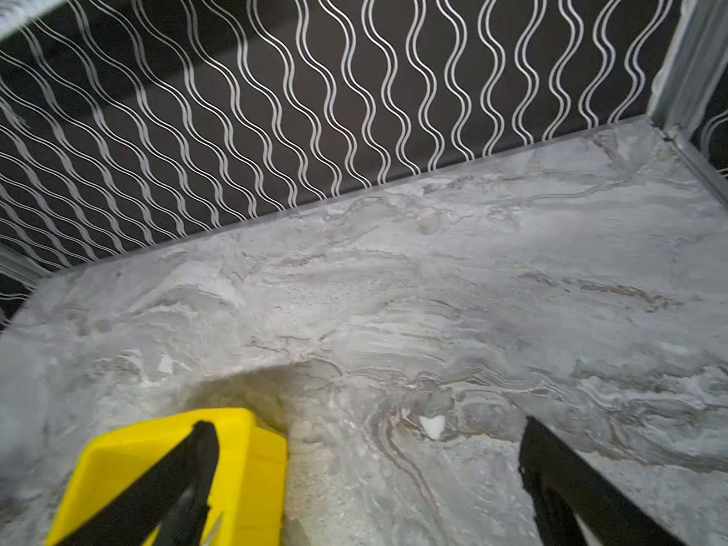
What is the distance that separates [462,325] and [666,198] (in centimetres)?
24.0

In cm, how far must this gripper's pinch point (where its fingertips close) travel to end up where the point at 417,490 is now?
19.7

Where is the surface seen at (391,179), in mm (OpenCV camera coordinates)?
(45, -143, 493)

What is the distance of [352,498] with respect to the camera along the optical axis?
263mm

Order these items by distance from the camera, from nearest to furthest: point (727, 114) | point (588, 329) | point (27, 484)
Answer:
point (588, 329) → point (727, 114) → point (27, 484)

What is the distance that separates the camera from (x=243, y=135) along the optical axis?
454 millimetres

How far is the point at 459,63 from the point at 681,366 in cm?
35.7

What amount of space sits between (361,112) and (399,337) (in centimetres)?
28.8

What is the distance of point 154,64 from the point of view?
1.280 ft

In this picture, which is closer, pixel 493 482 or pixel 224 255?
pixel 493 482

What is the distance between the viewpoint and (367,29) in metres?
0.344

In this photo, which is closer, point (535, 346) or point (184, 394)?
point (535, 346)

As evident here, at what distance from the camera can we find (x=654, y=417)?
220 millimetres

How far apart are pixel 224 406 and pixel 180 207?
1.243 feet

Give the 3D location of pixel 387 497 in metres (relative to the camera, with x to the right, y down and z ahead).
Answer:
(0.020, 0.172, 0.254)

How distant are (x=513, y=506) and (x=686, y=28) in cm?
48.0

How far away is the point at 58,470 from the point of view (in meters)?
0.388

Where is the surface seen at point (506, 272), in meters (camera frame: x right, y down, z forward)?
(0.151, -0.001, 0.320)

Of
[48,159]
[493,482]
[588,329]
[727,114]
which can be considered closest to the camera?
[493,482]

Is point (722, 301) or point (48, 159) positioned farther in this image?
point (48, 159)

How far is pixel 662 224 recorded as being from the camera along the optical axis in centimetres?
28.8

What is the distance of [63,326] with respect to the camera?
558 millimetres

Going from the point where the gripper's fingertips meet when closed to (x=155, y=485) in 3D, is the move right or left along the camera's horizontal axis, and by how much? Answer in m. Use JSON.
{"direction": "left", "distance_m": 0.048}

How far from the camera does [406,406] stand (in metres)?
0.286

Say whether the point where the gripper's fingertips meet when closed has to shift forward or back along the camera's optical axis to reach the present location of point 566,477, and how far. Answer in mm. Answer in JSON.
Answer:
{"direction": "back", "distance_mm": 21}

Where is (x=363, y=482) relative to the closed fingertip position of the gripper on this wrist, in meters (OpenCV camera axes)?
(-0.001, 0.120, 0.171)

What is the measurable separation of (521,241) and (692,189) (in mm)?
165
